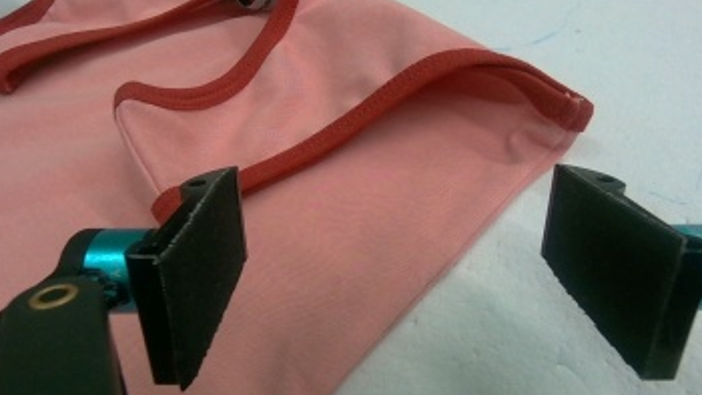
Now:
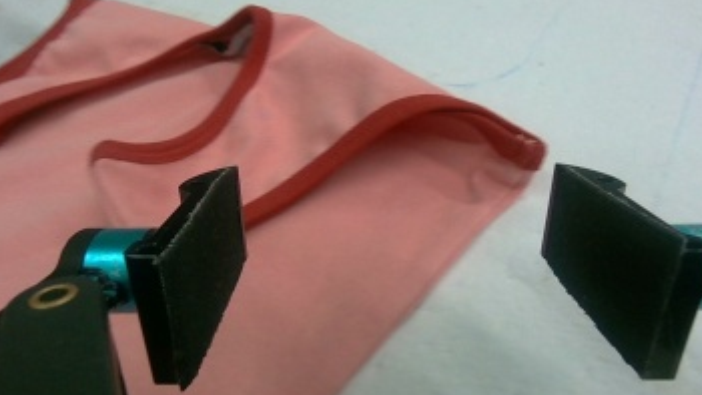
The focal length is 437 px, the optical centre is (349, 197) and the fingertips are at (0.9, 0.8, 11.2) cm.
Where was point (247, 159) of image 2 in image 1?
[276, 111]
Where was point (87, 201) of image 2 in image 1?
[108, 148]
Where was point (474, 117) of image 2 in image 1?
[518, 73]
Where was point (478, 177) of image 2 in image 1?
[516, 139]
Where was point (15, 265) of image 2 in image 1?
[32, 209]
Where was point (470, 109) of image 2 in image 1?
[514, 65]
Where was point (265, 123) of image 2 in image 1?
[295, 75]
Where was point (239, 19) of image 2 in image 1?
out of view
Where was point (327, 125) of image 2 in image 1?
[361, 78]
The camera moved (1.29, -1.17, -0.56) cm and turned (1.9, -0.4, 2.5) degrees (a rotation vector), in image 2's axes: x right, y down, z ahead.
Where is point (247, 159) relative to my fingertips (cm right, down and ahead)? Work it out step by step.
Same point in image 1: (276, 111)
Lens distortion: small
With the camera's turn undone = (276, 111) rotated by (-1.9, 0.4, -2.5) degrees = (276, 129)
Disparity in y = 129 − 159 = -30 px
Pixels from centre = 129 − 197 = -68 px
Depth = (focal length × move down − pixels from centre × move ahead) ÷ disparity = (437 × (-1.17) − (-68) × (-0.56)) ÷ (-30) = (-511.29 − 38.08) ÷ (-30) = -549.37 ÷ (-30) = 18.3 cm
Right of the camera = (x − centre x) × depth ÷ focal length = (247 − 349) × 18.3 ÷ 437 = -4.3 cm
Down from the camera = (y − centre y) × depth ÷ focal length = (159 − 197) × 18.3 ÷ 437 = -1.6 cm
Offset = (right, down, depth) − fingertips = (-4.3, -1.6, 18.3) − (0.9, 0.8, 11.2) = (-5.2, -2.4, 7.1) cm
Between the fingers? no
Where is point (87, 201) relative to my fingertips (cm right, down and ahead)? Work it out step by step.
Same point in image 1: (108, 148)
Lens distortion: small
With the camera's turn undone = (108, 148) rotated by (-1.9, 0.4, -2.5) degrees = (111, 173)
Disparity in y = 173 − 201 = -28 px
Pixels from centre = 173 − 197 = -24 px
Depth = (focal length × move down − pixels from centre × move ahead) ÷ disparity = (437 × (-1.17) − (-24) × (-0.56)) ÷ (-28) = (-511.29 − 13.44) ÷ (-28) = -524.73 ÷ (-28) = 18.7 cm
Right of the camera = (x − centre x) × depth ÷ focal length = (87 − 349) × 18.7 ÷ 437 = -11.2 cm
Down from the camera = (y − centre y) × depth ÷ focal length = (201 − 197) × 18.7 ÷ 437 = 0.2 cm
Offset = (right, down, depth) − fingertips = (-11.2, 0.2, 18.7) − (0.9, 0.8, 11.2) = (-12.1, -0.6, 7.5) cm
Between the fingers? no
